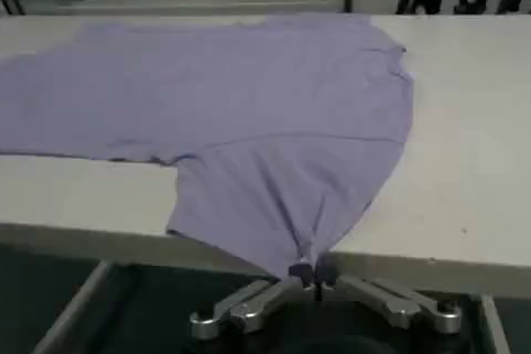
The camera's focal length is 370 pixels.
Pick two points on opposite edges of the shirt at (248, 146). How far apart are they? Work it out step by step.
Physical span ≈ 38.4 cm
Opposite edges: (1, 154), (404, 142)
Apparent span = √((404 - 1)² + (154 - 142)²) = 403 px
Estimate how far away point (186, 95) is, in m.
0.430
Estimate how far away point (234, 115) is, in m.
0.386
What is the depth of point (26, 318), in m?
1.031
